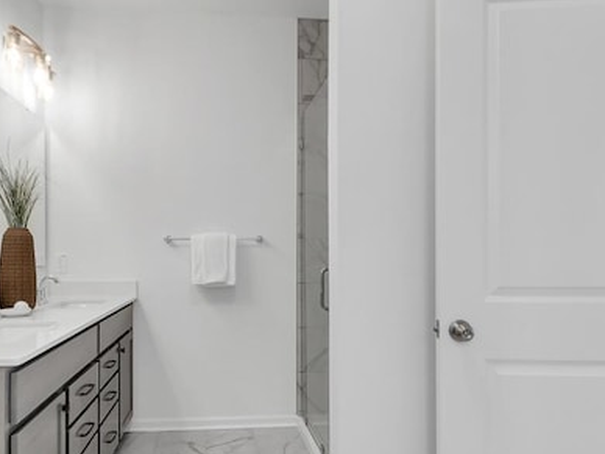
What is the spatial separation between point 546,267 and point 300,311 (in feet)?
6.19

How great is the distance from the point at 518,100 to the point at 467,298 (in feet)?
1.94

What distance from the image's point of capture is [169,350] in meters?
3.14

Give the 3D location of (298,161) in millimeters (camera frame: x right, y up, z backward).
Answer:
(-34, 409, -3333)

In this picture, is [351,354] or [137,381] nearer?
[351,354]

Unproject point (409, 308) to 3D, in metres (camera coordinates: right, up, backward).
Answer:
(0.33, -0.26, -1.66)

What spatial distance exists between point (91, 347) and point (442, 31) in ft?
5.64

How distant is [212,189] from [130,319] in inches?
36.9

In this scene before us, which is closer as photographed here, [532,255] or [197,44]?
[532,255]

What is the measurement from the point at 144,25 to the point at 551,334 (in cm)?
284

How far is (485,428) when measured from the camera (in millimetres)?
1540

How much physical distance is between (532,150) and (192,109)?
2.20 m

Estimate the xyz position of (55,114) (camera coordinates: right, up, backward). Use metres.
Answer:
(-1.51, 0.68, -3.10)

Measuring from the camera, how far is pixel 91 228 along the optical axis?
310 centimetres

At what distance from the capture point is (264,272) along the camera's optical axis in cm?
327

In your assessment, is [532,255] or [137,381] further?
[137,381]

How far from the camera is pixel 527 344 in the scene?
5.11ft

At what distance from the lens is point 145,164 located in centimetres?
318

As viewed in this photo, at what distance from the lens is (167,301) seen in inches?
124

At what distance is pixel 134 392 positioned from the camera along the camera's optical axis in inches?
122

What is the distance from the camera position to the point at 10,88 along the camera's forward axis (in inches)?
102
